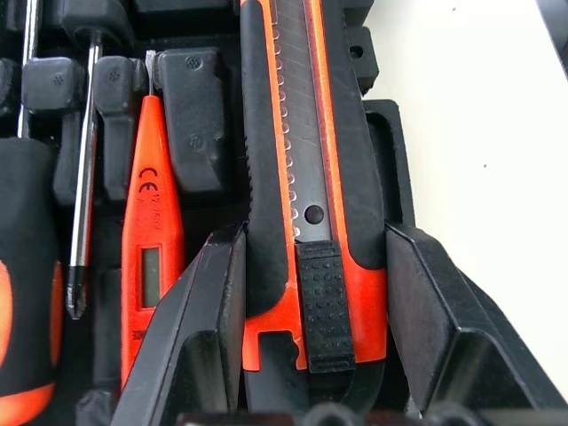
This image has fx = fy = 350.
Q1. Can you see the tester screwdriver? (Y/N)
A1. Y

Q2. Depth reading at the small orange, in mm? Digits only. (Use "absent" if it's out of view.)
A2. absent

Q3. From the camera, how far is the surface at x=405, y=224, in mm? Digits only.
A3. 93

